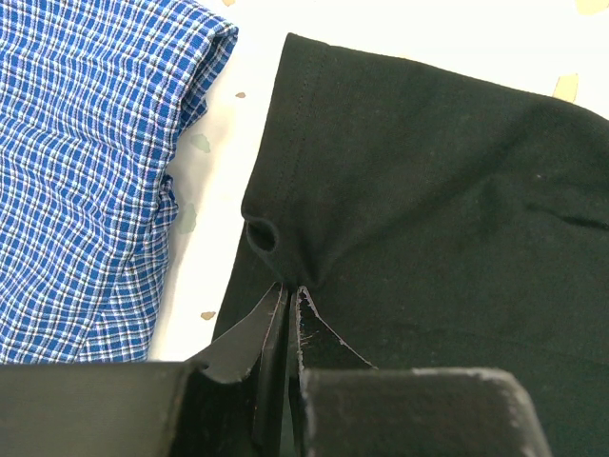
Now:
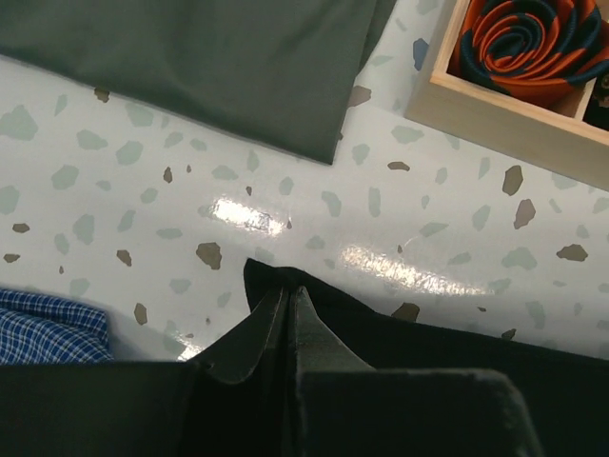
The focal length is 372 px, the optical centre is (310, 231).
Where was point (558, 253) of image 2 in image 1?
out of view
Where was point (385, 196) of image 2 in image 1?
out of view
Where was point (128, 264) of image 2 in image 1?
out of view
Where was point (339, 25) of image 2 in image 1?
out of view
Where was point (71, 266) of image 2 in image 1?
out of view
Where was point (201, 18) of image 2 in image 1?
out of view
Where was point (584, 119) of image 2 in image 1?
out of view
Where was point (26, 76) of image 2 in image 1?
out of view
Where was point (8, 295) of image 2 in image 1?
out of view
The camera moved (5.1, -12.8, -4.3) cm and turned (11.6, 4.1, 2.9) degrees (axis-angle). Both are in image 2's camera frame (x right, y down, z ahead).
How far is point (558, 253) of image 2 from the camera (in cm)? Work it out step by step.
Match in image 1: out of view, so can't triangulate
Estimated depth ≈ 23.6 cm
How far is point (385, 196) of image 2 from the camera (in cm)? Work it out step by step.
Match in image 1: out of view, so can't triangulate
Estimated depth ≈ 23.9 cm
